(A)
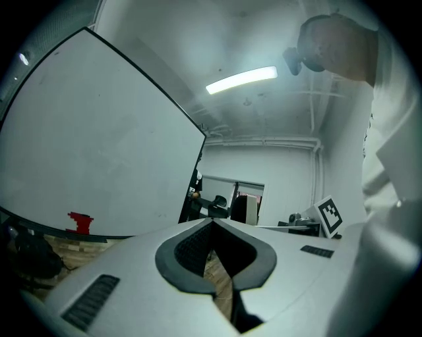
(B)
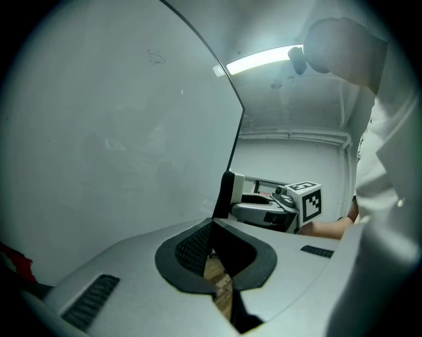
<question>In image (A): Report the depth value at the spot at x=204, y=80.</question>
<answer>It's about 1.80 meters away.</answer>
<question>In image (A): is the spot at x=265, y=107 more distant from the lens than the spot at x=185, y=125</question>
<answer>yes</answer>
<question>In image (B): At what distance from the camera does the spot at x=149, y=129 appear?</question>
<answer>Approximately 0.18 meters.</answer>
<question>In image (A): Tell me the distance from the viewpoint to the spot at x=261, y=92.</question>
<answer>The depth is 1.55 meters.</answer>
